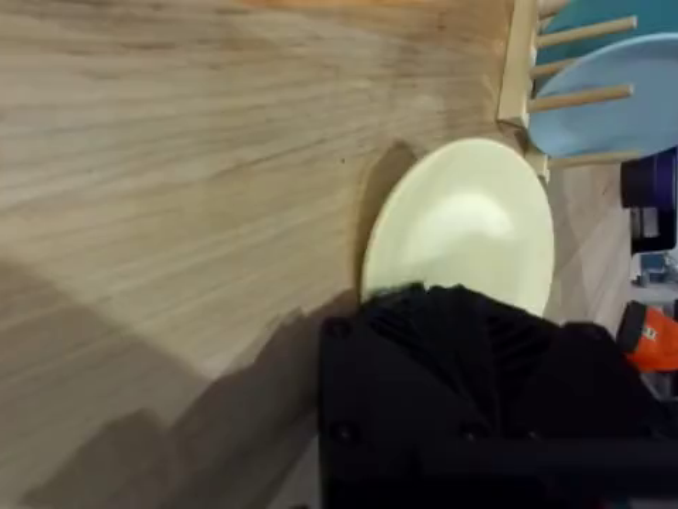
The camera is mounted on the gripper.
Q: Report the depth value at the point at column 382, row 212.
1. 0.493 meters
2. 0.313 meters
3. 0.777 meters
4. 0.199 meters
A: 4
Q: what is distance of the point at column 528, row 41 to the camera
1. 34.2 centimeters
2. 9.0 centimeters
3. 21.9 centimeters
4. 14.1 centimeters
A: 1
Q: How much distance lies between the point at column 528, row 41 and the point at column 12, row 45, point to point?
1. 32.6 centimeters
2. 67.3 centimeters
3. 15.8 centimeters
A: 1
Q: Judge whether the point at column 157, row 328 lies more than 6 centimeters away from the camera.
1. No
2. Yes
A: 2
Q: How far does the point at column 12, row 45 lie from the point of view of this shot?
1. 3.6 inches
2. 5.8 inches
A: 1
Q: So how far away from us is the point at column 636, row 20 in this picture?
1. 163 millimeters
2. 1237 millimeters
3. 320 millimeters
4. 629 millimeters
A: 3
